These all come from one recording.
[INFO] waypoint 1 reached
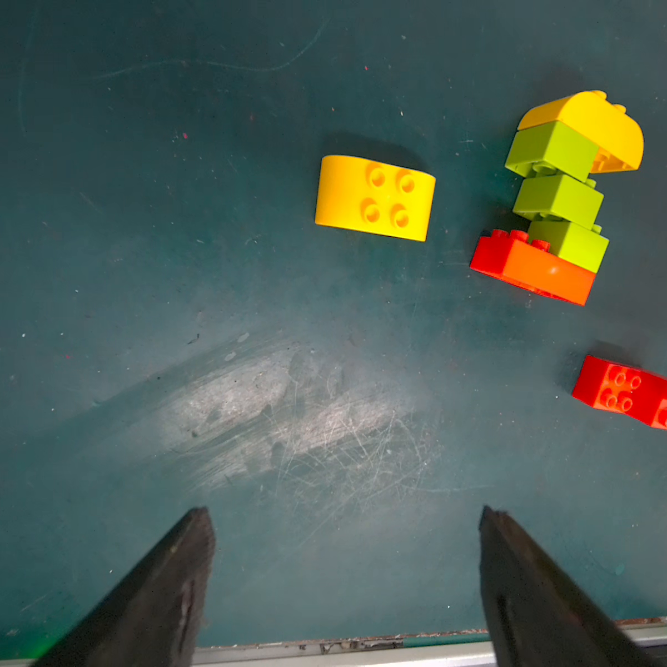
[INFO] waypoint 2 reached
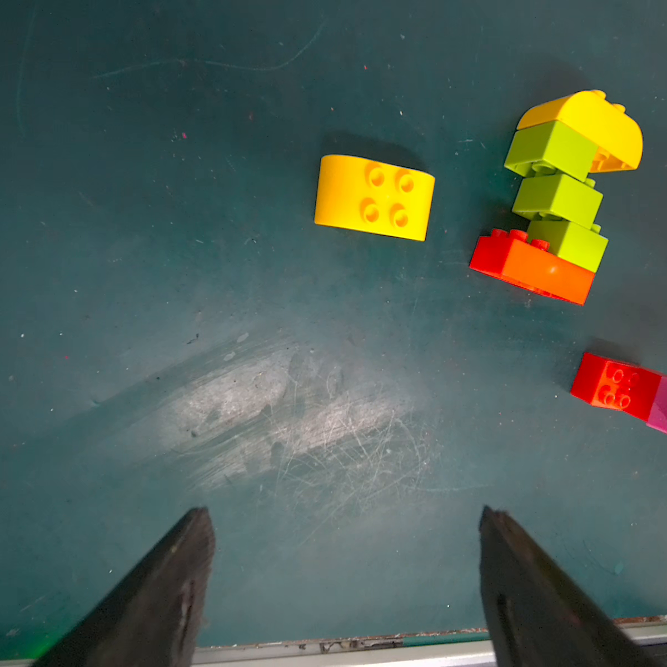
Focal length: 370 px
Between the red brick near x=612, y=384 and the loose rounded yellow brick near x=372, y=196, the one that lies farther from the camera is the red brick.
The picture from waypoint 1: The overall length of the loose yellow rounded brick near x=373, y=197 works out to 5.9 cm.
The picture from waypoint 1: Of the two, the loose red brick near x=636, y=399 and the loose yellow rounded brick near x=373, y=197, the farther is the loose red brick.
